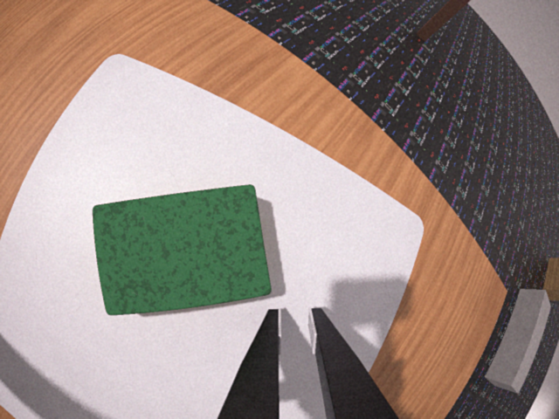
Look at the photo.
Measured point to point, the surface at (x=478, y=416) and the sponge at (x=180, y=250) are 2.573 meters apart.
The estimated depth of the sponge at (x=180, y=250) from the camera is 0.135 meters.
Looking through the camera, the surface at (x=442, y=325) is about 0.206 meters away.
The surface at (x=114, y=58) and the surface at (x=475, y=293) are 0.439 meters apart.
From the viewpoint of this photo, the surface at (x=199, y=3) is 0.192 meters away.
